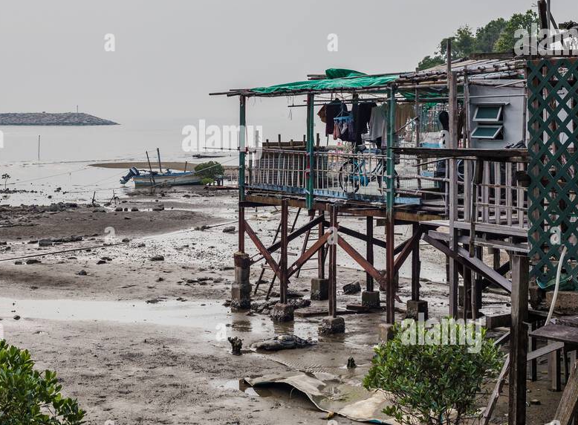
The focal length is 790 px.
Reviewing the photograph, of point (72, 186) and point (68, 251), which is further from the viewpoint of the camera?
point (72, 186)

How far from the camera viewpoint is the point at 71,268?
87.3 ft

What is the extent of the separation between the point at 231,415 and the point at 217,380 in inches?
79.9

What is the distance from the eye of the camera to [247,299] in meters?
20.8

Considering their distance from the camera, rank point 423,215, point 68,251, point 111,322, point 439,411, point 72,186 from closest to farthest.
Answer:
1. point 439,411
2. point 423,215
3. point 111,322
4. point 68,251
5. point 72,186

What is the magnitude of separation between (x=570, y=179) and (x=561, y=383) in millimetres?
6925

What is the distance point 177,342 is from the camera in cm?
1701

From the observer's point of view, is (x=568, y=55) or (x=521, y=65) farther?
(x=521, y=65)

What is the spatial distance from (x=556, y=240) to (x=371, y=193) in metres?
10.4

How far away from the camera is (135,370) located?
1485 cm

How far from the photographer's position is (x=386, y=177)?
16273 mm

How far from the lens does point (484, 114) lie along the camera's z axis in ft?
44.5

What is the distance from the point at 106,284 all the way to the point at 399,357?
15.3 meters

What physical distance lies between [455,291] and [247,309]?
310 inches

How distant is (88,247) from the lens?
31.7 metres

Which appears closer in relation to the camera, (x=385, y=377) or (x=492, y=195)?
(x=385, y=377)

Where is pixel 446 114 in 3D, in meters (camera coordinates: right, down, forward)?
(3.21, -2.02, 16.36)

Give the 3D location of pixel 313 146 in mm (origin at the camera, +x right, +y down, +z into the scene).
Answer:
(562, -1569, 18655)

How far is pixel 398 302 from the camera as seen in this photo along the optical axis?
2221 cm

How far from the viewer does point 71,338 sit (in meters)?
17.3

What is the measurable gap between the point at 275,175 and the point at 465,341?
1073cm

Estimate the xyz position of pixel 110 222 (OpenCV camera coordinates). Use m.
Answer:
(-9.24, 0.53, 40.31)

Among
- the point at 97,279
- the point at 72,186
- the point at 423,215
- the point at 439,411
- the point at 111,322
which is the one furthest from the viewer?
the point at 72,186
